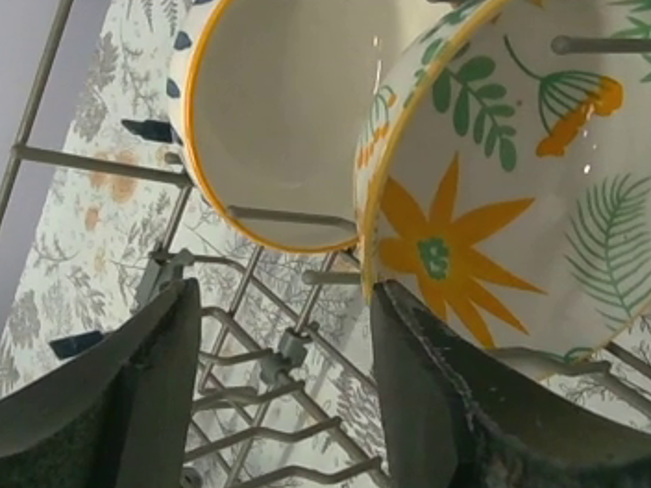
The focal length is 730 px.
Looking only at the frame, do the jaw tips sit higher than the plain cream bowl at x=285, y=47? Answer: No
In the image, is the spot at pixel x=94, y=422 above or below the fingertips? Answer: Below
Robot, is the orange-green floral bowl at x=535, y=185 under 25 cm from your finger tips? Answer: Yes
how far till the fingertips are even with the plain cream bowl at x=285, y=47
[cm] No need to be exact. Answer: 10
